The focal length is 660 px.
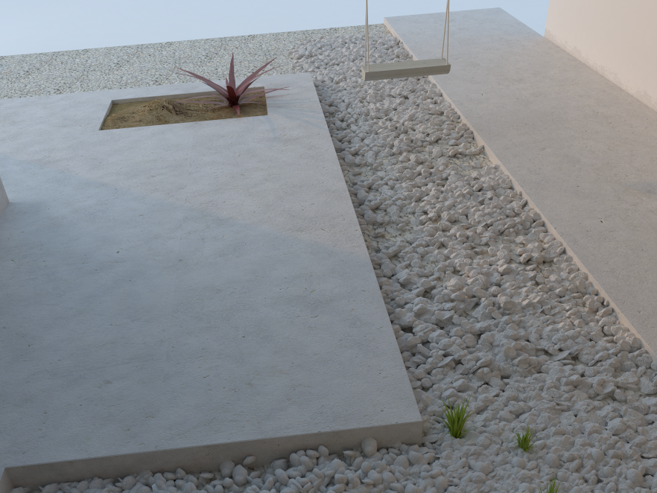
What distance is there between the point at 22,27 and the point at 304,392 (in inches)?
380

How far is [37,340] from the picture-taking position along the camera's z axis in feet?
7.43

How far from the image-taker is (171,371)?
82.5 inches

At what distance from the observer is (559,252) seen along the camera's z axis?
277cm

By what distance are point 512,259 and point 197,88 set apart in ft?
8.78

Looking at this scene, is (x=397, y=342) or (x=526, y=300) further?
(x=526, y=300)

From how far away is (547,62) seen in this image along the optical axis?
15.9 feet

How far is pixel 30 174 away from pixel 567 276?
2.70m

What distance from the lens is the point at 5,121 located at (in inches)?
164

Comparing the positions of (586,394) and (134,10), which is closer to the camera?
(586,394)

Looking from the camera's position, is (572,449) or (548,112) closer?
(572,449)

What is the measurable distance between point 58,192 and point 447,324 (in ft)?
6.76

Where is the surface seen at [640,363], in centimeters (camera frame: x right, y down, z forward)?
(104, 39, 219)

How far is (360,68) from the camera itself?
502 cm

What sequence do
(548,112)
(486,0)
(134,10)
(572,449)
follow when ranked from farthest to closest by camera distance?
(134,10) > (486,0) > (548,112) > (572,449)

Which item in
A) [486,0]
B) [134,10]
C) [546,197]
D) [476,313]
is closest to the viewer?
[476,313]

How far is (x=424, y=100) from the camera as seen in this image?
4442 mm

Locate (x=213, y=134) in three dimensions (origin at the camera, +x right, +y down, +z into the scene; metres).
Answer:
(-0.66, -0.64, 3.83)

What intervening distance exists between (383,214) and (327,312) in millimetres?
880

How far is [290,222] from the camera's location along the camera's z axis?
2911mm

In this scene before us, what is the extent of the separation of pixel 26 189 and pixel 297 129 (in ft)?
4.90

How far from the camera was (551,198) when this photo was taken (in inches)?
123

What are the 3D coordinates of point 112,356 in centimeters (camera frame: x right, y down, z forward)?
(-73, 37, 218)
